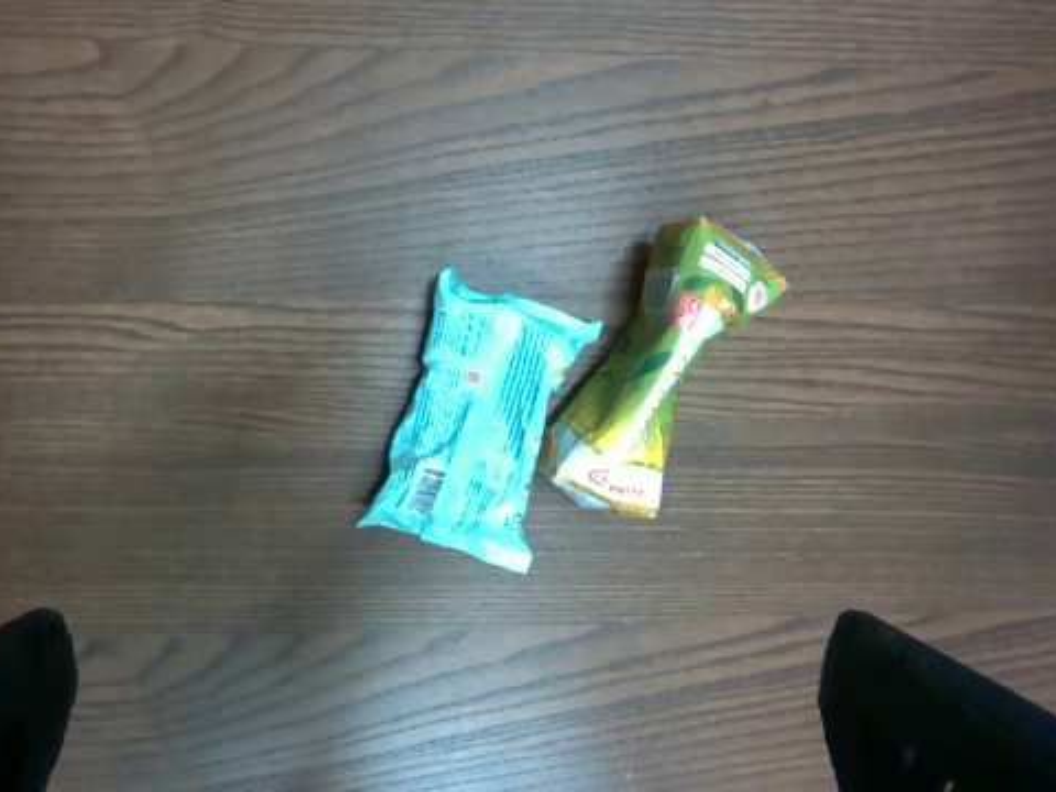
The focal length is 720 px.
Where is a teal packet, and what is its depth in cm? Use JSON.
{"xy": [504, 344], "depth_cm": 32.6}
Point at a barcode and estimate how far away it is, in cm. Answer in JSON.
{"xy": [430, 482], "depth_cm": 32.9}
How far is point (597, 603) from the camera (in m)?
0.365
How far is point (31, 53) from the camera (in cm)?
33.2
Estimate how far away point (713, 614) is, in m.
0.370
